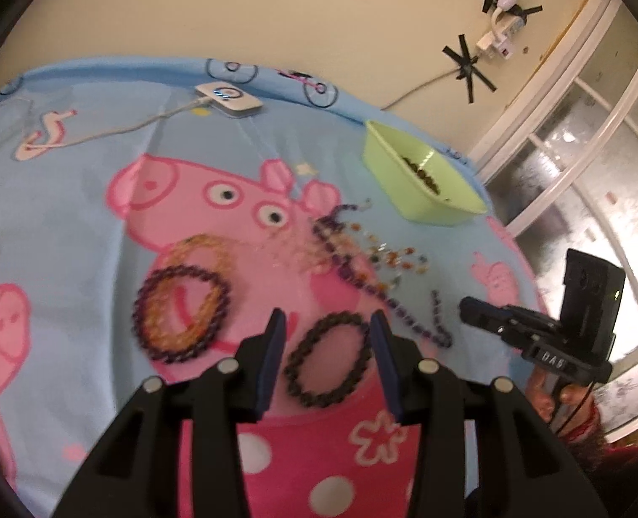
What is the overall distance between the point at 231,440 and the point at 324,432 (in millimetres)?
97

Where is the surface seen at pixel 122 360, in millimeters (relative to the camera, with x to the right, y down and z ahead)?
(-104, 53, 100)

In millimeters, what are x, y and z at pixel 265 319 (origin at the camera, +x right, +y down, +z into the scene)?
(-33, 37, 153)

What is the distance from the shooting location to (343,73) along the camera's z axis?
38.4 cm

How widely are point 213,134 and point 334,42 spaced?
0.934 ft

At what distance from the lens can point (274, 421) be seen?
12.0cm

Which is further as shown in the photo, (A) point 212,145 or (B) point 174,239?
(A) point 212,145

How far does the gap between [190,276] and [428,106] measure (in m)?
0.595

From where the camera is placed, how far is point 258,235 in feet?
0.618

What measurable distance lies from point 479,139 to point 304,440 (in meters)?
0.834

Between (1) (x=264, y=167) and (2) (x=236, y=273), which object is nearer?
(2) (x=236, y=273)

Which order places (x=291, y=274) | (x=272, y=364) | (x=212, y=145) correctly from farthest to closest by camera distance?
(x=212, y=145) > (x=291, y=274) > (x=272, y=364)

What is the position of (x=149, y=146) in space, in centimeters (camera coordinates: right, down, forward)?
(-16.0, -10.5, 18.9)

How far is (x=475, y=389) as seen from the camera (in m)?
0.068

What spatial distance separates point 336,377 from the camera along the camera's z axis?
0.491 ft

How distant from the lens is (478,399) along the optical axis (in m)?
0.063

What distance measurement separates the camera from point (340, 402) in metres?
0.141

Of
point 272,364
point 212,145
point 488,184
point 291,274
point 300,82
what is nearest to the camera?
point 272,364

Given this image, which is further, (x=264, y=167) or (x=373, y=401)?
(x=264, y=167)

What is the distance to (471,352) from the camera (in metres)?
0.215

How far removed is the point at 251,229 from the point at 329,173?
0.135 m

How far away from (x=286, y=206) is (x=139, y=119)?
0.200 metres

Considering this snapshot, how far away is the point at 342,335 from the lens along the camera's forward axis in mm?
170
